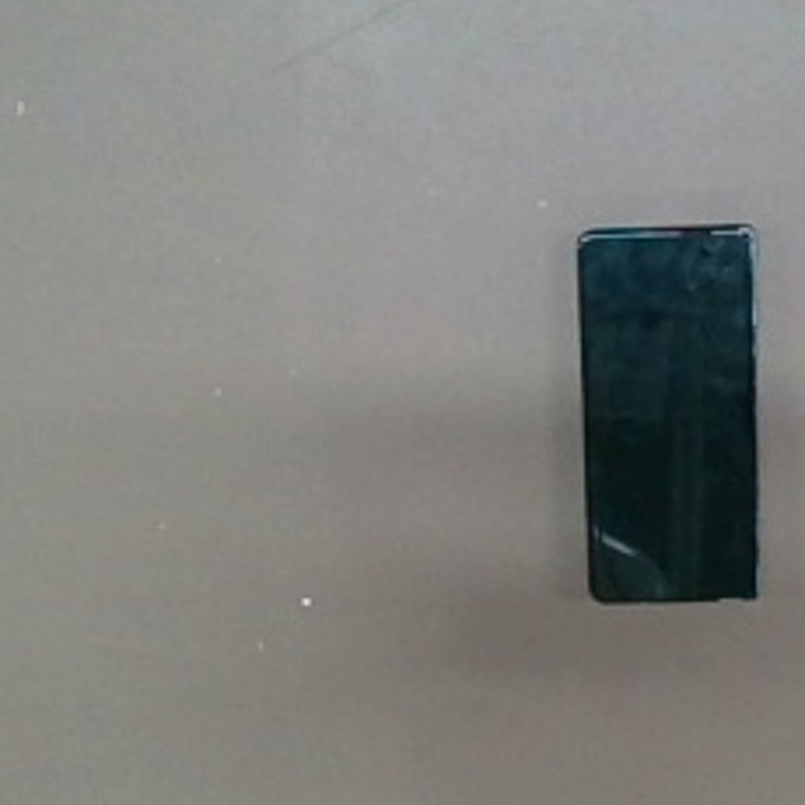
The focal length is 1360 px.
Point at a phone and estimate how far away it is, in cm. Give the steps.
Position in the image: (666, 295)
Edge pixels: (666, 230), (671, 601)
Span in pixels = √((671 - 666)² + (601 - 230)²) = 371 px
Real span ≈ 15.6 cm
Distance = focal length · real span / span in pixels = 1360 · 15.6 / 371 = 57.2 cm
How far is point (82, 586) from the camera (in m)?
0.580
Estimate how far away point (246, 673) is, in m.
0.586
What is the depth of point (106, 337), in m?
0.562
